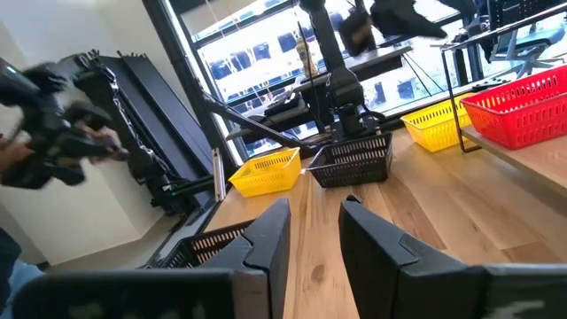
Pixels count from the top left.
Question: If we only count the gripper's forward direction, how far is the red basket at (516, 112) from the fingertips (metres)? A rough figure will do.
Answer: ~0.25 metres

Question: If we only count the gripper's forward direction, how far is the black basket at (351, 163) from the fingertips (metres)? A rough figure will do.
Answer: ~0.39 metres

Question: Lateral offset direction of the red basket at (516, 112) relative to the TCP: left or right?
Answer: right

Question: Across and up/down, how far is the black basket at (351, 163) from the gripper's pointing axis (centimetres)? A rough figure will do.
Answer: right 10 centimetres, down 13 centimetres

